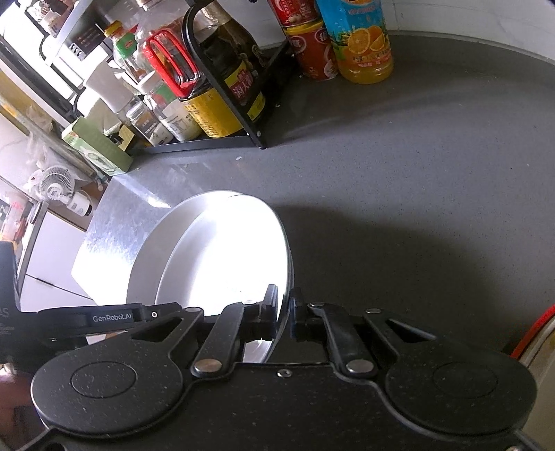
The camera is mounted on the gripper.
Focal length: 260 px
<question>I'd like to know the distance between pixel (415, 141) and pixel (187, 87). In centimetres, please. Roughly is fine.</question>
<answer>27</answer>
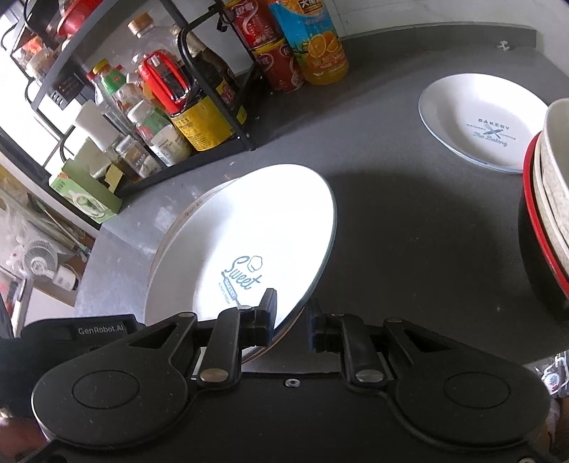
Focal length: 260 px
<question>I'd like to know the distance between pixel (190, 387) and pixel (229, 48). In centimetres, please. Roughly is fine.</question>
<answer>53</answer>
